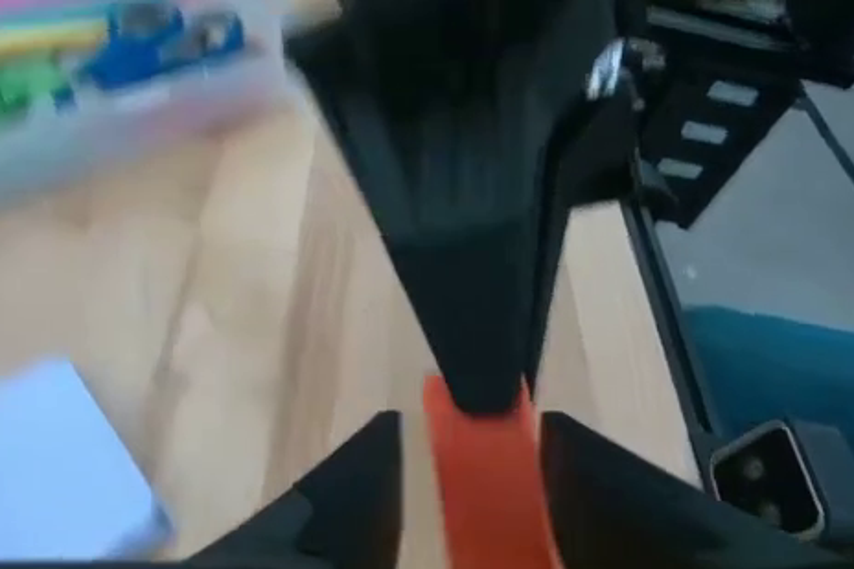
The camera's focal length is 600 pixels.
For a time-of-flight sensor at the lens, would the pale-blue notepad at (13, 485) or the orange block at (499, 540) return its echo later? Answer the orange block at (499, 540) or the pale-blue notepad at (13, 485).
Answer: the pale-blue notepad
Suppose the pale-blue notepad at (13, 485) slid a tiny bit left within the picture. Would its on-screen distance from the orange block at (499, 540) grow?
Answer: yes
Wedging a spacer between the orange block at (499, 540) and the pale-blue notepad at (13, 485), should it be placed just right or left of the pale-blue notepad at (13, 485) in the image?
Answer: right
